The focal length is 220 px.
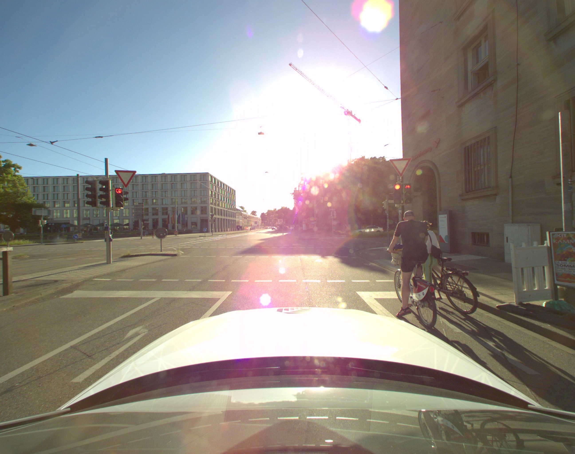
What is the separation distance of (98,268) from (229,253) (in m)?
5.79

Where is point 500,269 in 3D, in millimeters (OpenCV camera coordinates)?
(6235, 1282, 6418)

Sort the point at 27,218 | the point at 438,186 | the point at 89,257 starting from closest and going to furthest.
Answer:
1. the point at 438,186
2. the point at 89,257
3. the point at 27,218

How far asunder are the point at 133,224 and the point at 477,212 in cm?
9664

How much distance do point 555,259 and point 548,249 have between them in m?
0.18

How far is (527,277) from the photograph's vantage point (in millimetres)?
3631

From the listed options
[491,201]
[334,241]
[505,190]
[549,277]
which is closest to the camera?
[549,277]

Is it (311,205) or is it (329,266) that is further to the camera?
(311,205)

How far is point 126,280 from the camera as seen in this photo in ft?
21.2

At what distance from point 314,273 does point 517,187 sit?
7.29 m

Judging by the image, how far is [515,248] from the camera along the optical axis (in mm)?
3649

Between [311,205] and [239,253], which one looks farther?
[311,205]

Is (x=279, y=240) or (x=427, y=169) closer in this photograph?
(x=427, y=169)

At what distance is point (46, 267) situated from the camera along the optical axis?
9061 millimetres

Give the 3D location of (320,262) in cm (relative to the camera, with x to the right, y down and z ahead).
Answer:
(130, 160, 956)

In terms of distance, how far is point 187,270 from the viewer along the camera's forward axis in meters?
7.76

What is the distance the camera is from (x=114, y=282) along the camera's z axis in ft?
20.7

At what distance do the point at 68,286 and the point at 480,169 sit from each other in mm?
14570

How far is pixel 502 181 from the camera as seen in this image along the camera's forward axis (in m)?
7.64

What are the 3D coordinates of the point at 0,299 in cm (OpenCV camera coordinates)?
(-594, 148, 440)

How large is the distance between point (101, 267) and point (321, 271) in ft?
27.7

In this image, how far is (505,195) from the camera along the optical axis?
753 centimetres

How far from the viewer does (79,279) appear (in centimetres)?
635
